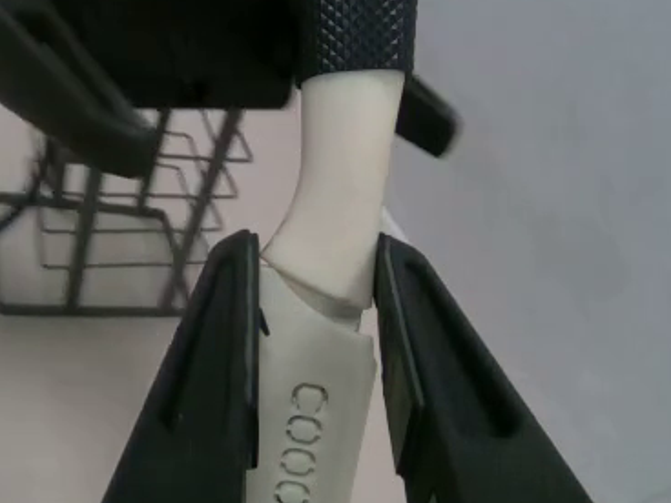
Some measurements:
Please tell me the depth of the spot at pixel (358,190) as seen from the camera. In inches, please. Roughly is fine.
roughly 4 inches
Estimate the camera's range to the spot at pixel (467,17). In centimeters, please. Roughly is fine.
roughly 65 centimeters
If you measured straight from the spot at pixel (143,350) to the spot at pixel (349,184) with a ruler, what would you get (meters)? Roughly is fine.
roughly 0.38 meters
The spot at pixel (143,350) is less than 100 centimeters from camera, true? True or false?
true
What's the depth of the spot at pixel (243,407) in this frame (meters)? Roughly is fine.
roughly 0.08 meters
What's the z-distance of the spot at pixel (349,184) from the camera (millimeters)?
roughly 109 millimeters
